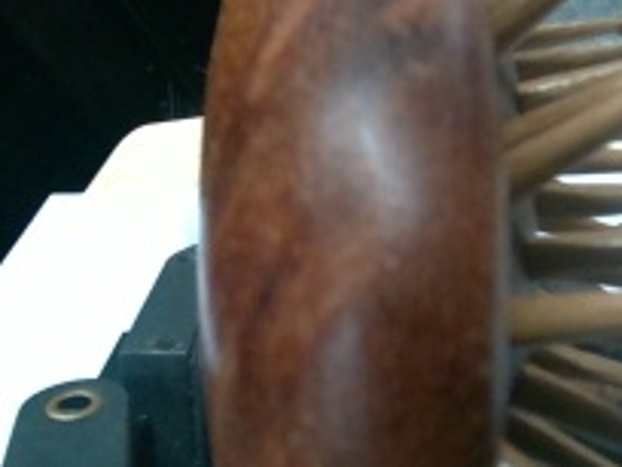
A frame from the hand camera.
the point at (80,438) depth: 2.7 in
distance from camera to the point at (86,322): 15.7 in
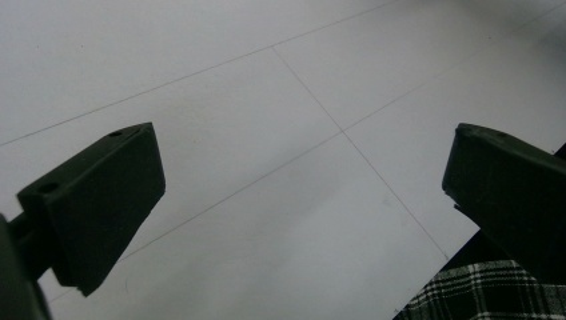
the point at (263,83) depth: 8.6 in
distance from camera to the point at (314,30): 10.0 in
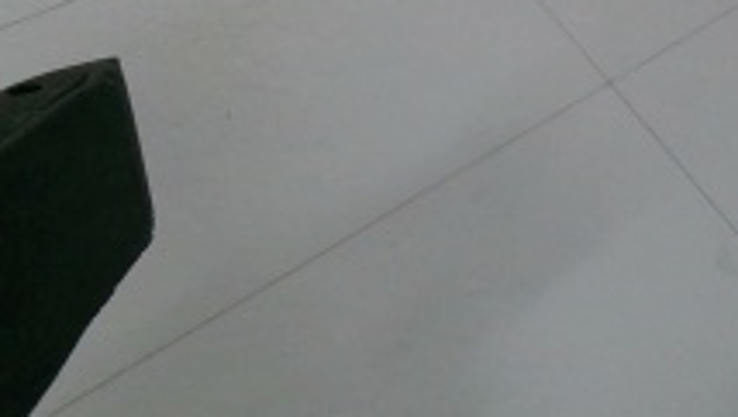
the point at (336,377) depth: 6.6 in
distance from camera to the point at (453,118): 7.7 in
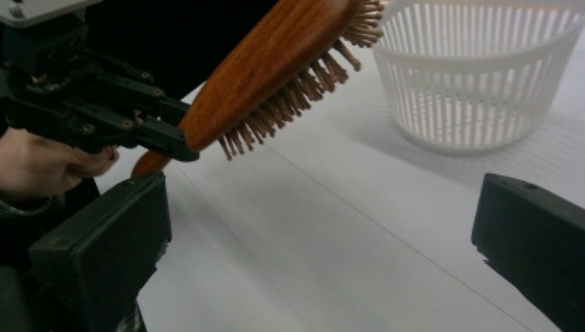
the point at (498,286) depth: 7.4 in
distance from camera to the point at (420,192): 9.8 in
